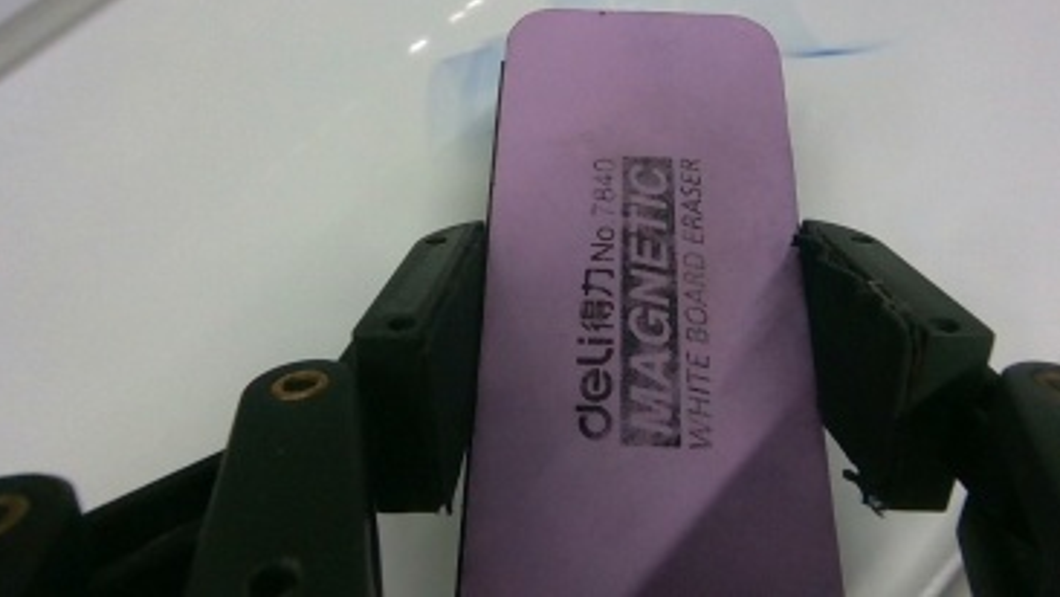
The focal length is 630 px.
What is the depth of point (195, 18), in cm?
17.2
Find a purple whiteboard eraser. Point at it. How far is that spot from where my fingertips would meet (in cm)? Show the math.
Where the fingertips would meet: at (635, 291), depth ~ 11.4 cm
Purple whiteboard eraser: at (647, 476), depth ~ 7.7 cm
Ahead = object depth - fingertip depth = 7.7 - 11.4 = -3.7 cm
Right of the fingertips ~ -0.2 cm
Down from the fingertips ~ 2.0 cm
Total distance = sqrt(ahead**2 + right**2 + down**2) = sqrt((-3.7)**2 + (-0.2)**2 + 2.0**2) = 4.2 cm
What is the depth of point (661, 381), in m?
0.082
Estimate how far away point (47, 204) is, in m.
0.154
